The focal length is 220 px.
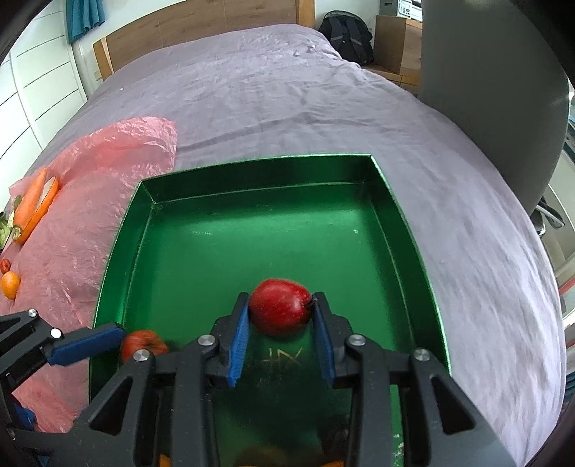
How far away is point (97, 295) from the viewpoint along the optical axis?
13.8 cm

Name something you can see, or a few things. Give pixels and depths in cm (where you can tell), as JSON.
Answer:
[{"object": "green tray", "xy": [252, 201], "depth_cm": 19.0}, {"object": "small red fruit", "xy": [5, 265]}, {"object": "pink plastic sheet", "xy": [90, 223]}, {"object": "carrot", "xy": [31, 199]}, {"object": "purple bedspread", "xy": [288, 101], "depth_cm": 32.1}]

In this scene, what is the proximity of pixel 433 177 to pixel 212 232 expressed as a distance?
0.229m

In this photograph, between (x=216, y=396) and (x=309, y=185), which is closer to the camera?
(x=216, y=396)

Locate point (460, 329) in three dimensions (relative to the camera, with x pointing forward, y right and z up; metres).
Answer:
(0.108, 0.127, -0.063)

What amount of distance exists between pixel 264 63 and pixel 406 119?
544 millimetres

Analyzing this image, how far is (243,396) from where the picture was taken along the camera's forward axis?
0.106 metres

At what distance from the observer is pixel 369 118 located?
0.273 meters

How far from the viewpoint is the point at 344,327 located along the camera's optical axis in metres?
0.086

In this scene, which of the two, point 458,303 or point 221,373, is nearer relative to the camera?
point 221,373

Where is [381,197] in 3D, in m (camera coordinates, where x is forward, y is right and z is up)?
(0.162, 0.080, 0.034)

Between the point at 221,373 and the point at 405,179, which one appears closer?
the point at 221,373

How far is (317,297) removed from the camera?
111 millimetres

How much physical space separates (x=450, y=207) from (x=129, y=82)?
1305 millimetres

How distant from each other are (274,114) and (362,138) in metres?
0.136

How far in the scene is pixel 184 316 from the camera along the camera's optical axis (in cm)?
13.5

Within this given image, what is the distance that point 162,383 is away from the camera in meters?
0.063

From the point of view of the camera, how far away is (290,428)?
9.3 centimetres
